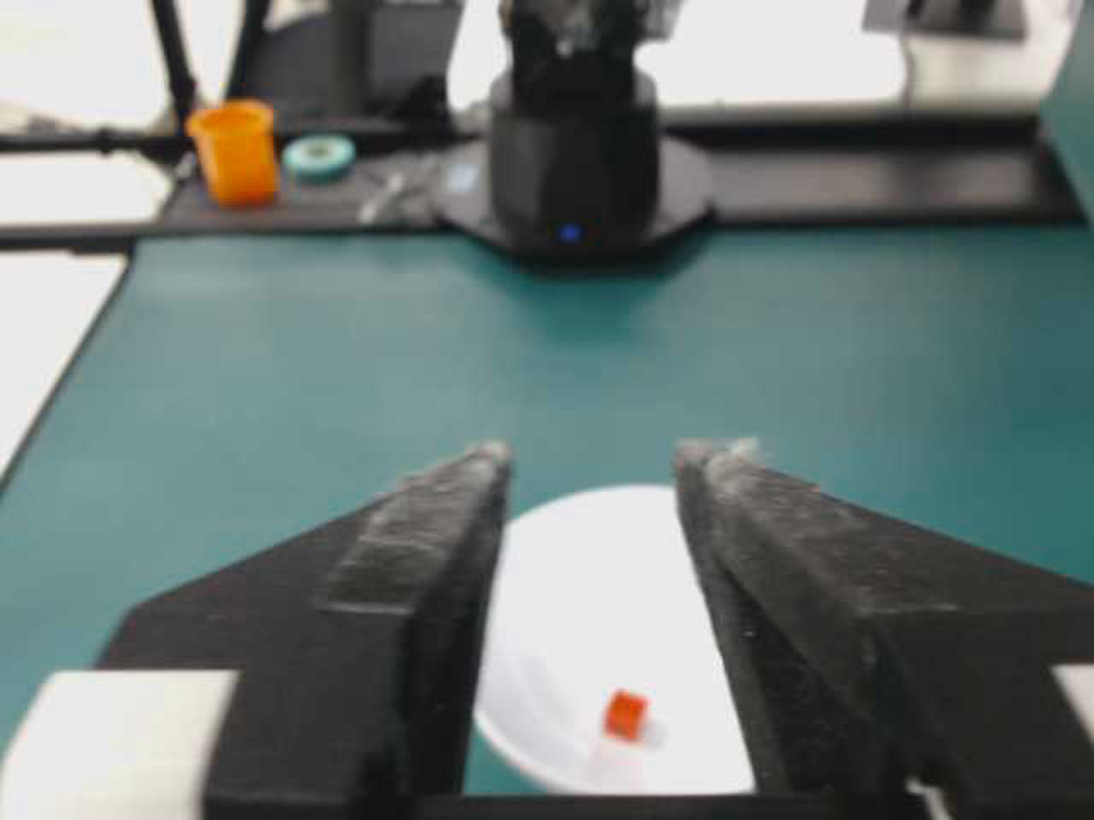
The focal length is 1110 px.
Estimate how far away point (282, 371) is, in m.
0.670
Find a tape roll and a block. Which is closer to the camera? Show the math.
Tape roll: at (318, 154), depth ~ 91.2 cm
Block: at (624, 716), depth ~ 43.5 cm
Depths: 43.5 < 91.2
Closer to the camera: block
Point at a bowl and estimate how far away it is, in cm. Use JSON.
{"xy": [582, 581], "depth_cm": 48.1}
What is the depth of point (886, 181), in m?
0.864
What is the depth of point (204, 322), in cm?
71.6
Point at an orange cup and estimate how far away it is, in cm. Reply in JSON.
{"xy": [231, 151], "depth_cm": 83.7}
